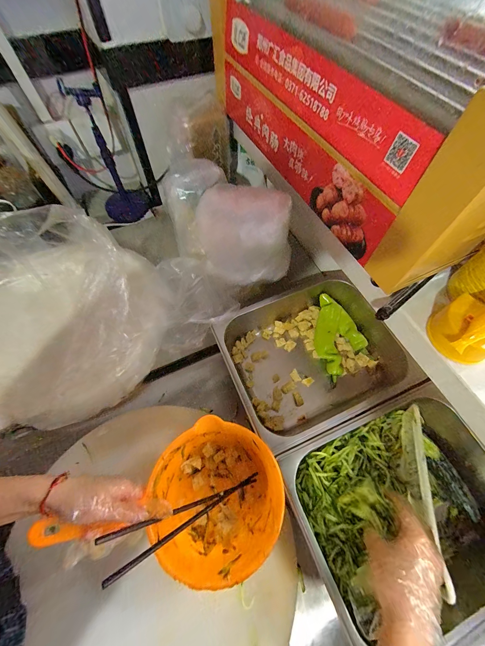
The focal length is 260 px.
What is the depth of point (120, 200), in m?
0.626
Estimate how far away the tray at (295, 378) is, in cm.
53.2
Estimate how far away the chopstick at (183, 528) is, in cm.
36.1
